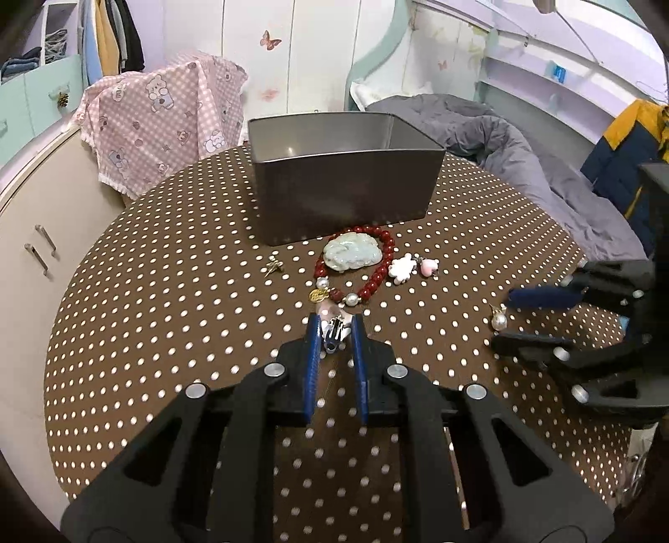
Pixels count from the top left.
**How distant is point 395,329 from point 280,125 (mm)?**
189

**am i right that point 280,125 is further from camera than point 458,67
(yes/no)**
No.

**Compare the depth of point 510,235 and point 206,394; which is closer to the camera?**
point 206,394

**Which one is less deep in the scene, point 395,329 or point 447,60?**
point 395,329

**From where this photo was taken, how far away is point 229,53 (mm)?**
1014

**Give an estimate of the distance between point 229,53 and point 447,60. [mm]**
1483

